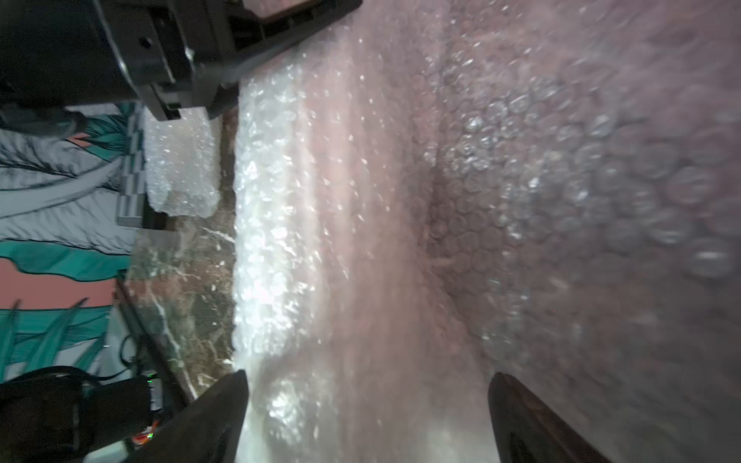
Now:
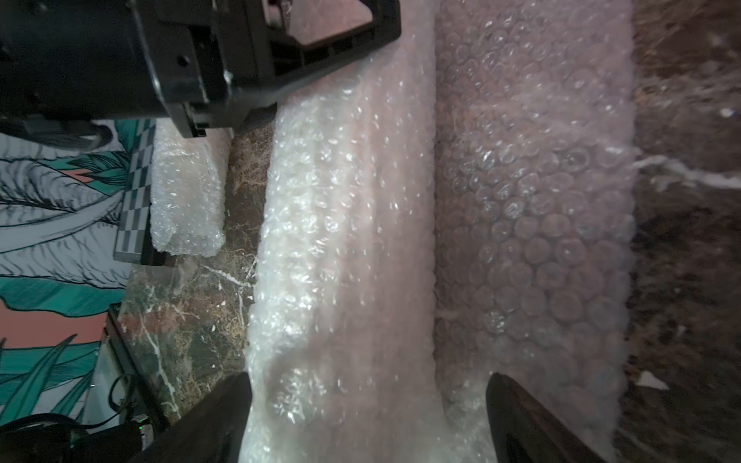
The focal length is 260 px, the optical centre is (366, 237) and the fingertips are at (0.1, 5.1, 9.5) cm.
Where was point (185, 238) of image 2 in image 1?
[182, 199]
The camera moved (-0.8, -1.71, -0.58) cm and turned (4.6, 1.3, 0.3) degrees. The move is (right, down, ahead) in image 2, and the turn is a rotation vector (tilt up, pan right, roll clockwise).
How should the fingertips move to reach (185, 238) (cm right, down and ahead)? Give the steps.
In image 1: (182, 199)
Lens distortion: small, but non-square pixels can throw off triangulation
Depth by eye ≈ 26.8 cm
Right of the camera = (x − centre x) × depth ÷ focal length = (185 − 366) × 26.8 ÷ 260 = -18.7 cm
Down from the camera = (y − centre y) × depth ÷ focal length = (238 − 237) × 26.8 ÷ 260 = 0.1 cm
From the fingertips = (right, down, depth) − fingertips = (-18.7, 0.1, 26.8) − (0.1, 5.1, 9.5) = (-18.8, -5.0, 17.3) cm
Between the fingers? no
